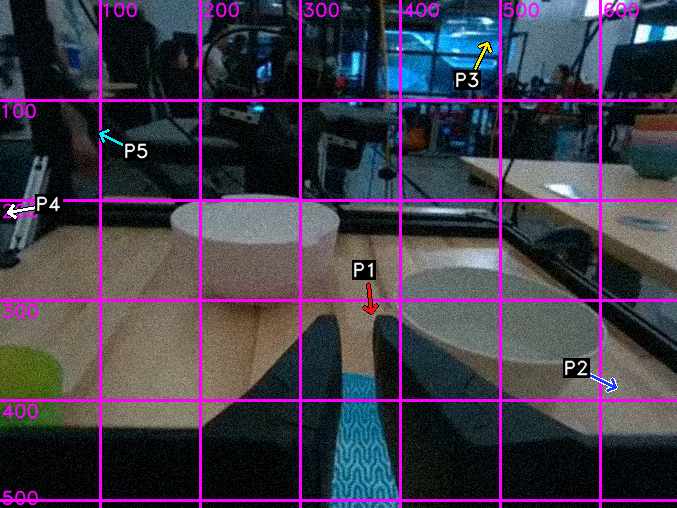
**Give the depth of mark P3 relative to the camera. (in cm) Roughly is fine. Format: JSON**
{"result_cm": 484}

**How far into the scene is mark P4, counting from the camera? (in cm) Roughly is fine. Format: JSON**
{"result_cm": 69}

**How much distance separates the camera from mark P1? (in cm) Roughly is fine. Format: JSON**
{"result_cm": 51}

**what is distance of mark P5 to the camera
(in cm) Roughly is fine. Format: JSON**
{"result_cm": 67}

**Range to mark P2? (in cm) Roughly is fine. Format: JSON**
{"result_cm": 41}

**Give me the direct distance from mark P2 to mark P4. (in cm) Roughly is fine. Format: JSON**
{"result_cm": 83}

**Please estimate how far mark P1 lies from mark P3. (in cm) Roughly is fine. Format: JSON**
{"result_cm": 510}

